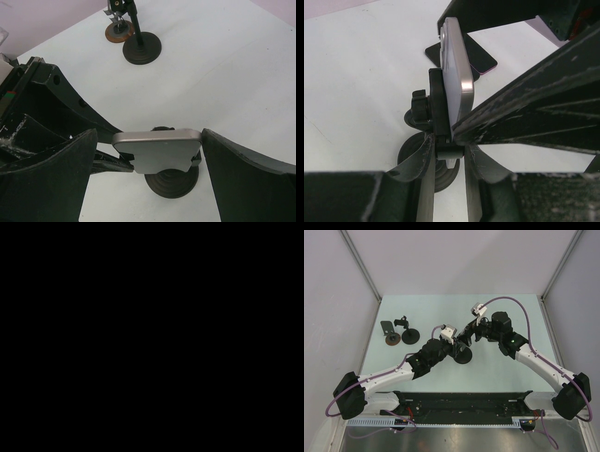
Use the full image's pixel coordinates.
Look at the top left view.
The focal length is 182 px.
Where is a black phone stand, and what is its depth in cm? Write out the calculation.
Position in the image: (172, 184)
Endpoints: (152, 190), (198, 171)
Apparent span = √((198 - 152)² + (190 - 171)²) = 50 px
Actual span ≈ 9.9 cm
Distance = focal length · actual span / apparent span = 182 · 9.9 / 50 = 36.0 cm
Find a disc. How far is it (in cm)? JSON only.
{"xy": [120, 33], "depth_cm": 55.1}
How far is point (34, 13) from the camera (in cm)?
57.2
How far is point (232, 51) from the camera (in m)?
0.48
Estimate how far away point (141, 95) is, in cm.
46.1
